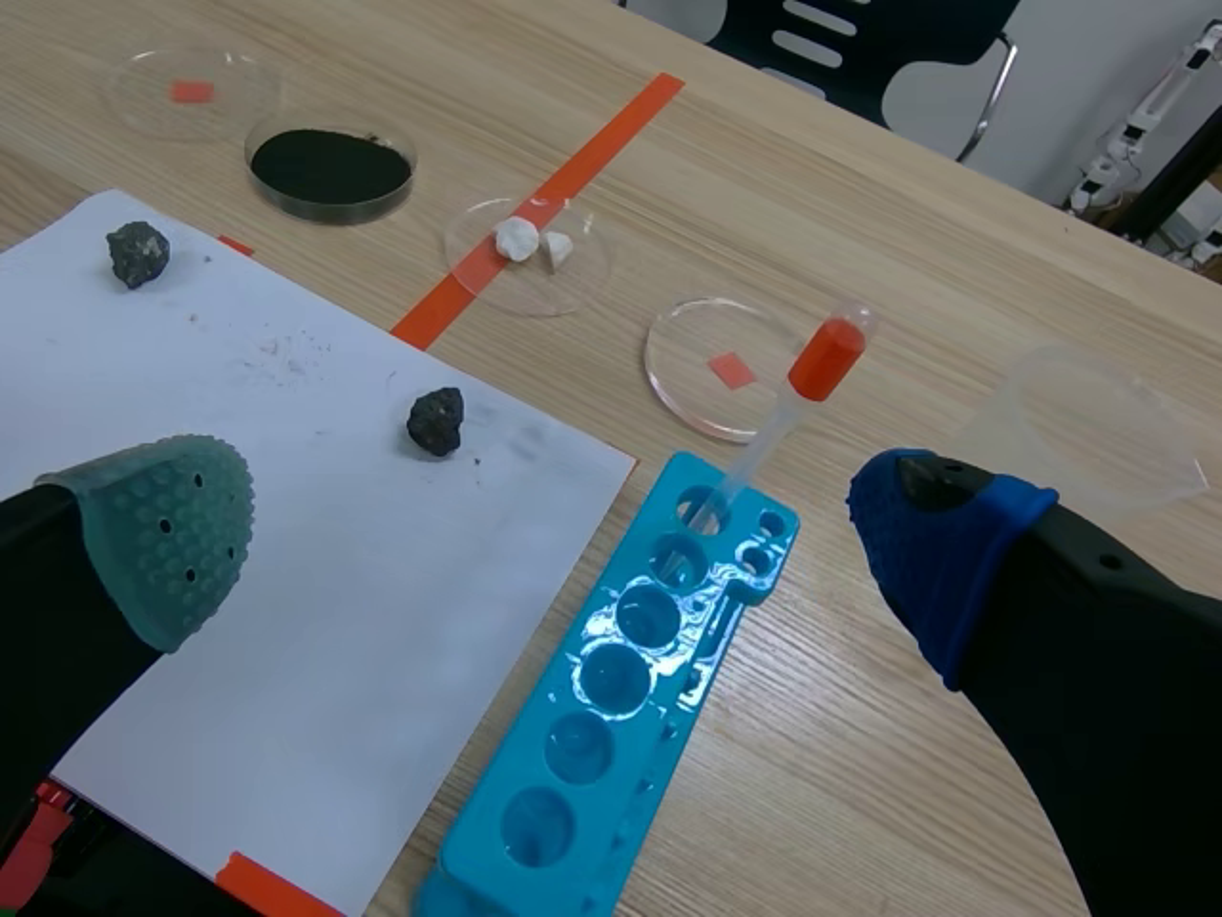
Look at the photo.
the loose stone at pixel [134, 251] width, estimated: 25mm
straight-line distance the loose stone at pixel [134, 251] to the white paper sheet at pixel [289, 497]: 141mm
